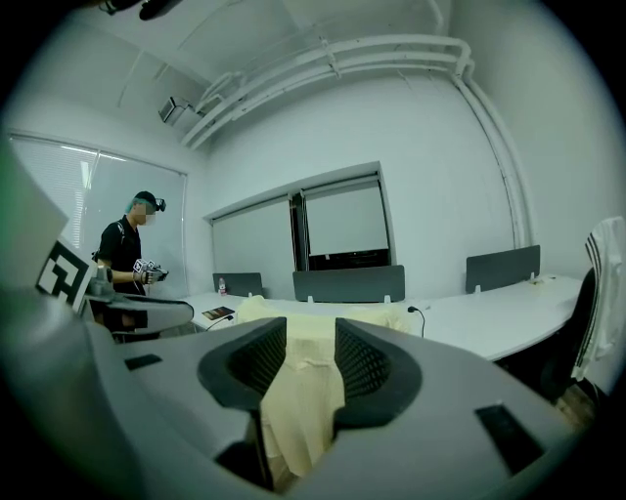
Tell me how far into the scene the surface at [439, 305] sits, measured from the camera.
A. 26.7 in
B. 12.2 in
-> A
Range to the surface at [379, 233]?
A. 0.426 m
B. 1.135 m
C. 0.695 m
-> B
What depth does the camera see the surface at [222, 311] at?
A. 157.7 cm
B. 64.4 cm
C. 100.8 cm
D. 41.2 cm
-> C
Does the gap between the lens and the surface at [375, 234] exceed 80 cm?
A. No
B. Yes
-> B
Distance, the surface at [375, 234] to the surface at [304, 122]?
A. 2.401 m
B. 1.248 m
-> B
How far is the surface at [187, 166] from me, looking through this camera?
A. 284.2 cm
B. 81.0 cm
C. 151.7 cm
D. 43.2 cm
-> C
